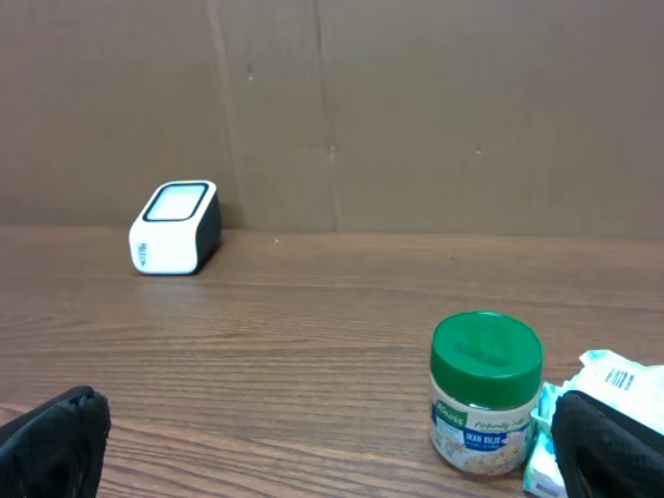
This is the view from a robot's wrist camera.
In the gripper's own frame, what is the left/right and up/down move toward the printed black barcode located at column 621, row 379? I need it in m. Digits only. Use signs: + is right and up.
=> (0.166, -0.110)
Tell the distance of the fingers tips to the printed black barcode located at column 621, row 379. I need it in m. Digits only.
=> 0.241
